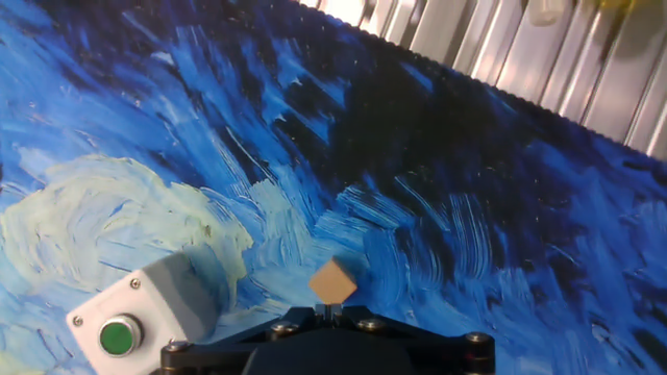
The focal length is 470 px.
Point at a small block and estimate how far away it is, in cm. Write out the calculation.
Pixel: (331, 284)
Endpoints: (320, 269), (345, 299)
Size in pixels = √((345 − 320)² + (299 − 269)²) = 39 px
True size ≈ 3.1 cm
Depth = focal length × true size ÷ size in pixels = 470 × 3.1 ÷ 39 = 37.4 cm
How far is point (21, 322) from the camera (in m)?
0.425
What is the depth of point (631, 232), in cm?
39.7
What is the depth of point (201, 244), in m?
0.414
